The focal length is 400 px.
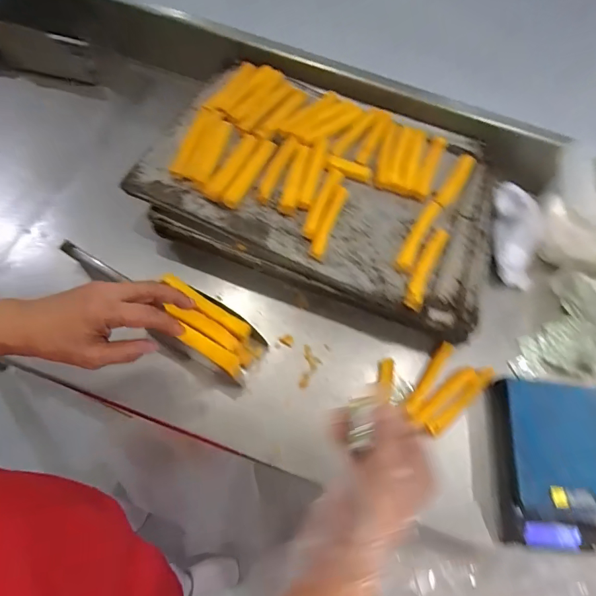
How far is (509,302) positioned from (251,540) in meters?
0.82

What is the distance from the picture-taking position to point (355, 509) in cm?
32.3

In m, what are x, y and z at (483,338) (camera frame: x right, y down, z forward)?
(0.266, 0.058, 0.574)

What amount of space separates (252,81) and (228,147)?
5.37 inches

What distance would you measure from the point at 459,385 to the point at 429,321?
0.11 metres

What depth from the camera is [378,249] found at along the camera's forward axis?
569 millimetres

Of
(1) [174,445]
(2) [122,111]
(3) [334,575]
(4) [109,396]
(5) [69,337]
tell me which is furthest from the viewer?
(1) [174,445]

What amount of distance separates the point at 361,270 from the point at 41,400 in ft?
3.87

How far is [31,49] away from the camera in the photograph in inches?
28.64

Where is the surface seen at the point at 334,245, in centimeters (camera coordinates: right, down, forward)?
(5.2, -7.5, 57.0)

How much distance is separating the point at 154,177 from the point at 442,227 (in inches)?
16.69

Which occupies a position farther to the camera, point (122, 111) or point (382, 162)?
point (122, 111)

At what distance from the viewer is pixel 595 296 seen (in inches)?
21.90

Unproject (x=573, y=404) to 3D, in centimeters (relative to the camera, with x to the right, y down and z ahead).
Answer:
(37.2, 14.4, 54.0)

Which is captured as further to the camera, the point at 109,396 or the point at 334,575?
the point at 109,396

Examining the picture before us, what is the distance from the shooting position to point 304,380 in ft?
1.79

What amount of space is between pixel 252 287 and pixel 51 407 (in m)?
1.02

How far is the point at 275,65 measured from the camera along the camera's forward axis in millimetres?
684

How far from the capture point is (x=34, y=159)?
68.4 centimetres

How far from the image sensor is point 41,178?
0.68 m

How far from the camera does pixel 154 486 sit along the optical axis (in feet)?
3.40

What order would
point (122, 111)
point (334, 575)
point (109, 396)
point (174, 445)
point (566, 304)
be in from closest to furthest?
point (334, 575)
point (109, 396)
point (566, 304)
point (122, 111)
point (174, 445)
